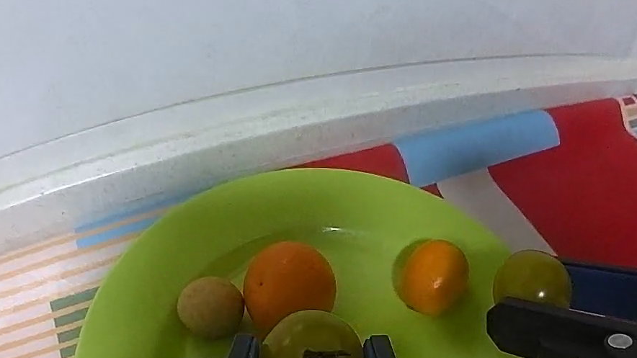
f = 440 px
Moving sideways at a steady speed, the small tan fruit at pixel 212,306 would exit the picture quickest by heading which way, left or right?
left
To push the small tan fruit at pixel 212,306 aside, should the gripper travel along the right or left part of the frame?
left
